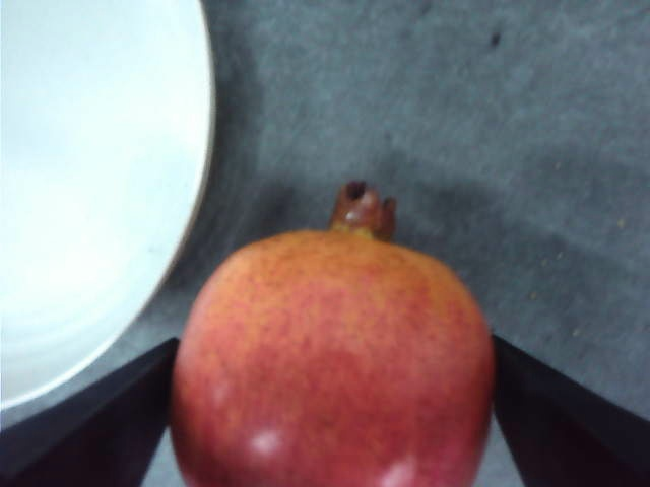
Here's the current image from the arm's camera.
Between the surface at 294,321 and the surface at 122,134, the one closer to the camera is the surface at 294,321.
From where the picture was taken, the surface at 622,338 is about 14 cm away.
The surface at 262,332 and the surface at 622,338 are 11 cm apart.
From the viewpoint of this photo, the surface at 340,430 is 8 cm away.
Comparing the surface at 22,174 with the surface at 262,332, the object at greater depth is the surface at 22,174.
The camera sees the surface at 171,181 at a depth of 15 cm.
